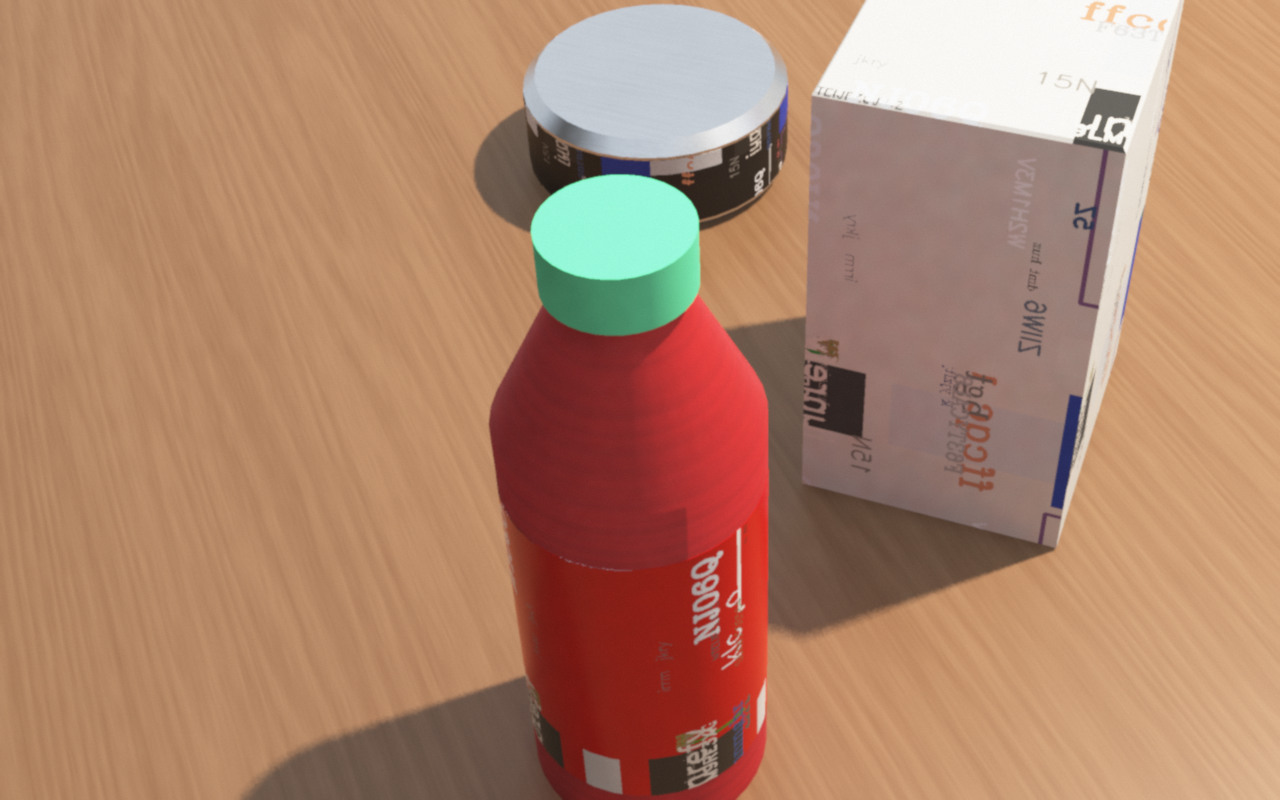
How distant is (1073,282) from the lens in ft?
1.304

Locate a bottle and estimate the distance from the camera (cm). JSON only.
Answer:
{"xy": [635, 506], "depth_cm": 32.7}

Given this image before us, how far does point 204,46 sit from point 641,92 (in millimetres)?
191

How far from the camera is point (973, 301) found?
41.2cm

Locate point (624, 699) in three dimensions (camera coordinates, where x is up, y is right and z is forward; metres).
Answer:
(-0.062, -0.003, 0.368)

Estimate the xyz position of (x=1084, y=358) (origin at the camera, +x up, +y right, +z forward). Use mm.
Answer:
(10, 104, 411)

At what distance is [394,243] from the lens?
562 mm

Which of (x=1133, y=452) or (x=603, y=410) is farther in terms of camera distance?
(x=1133, y=452)

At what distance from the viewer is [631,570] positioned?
0.339m

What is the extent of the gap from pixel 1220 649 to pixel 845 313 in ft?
0.405

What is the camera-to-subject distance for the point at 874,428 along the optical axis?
45.3cm

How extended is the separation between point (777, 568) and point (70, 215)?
0.275m

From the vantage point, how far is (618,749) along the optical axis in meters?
0.381

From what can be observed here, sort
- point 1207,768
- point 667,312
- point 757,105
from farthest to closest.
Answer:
point 757,105, point 1207,768, point 667,312

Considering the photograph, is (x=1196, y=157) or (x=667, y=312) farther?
(x=1196, y=157)

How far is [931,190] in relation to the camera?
15.57 inches

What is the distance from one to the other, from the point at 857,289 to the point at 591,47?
7.38 inches

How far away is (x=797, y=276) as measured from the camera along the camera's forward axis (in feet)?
1.774
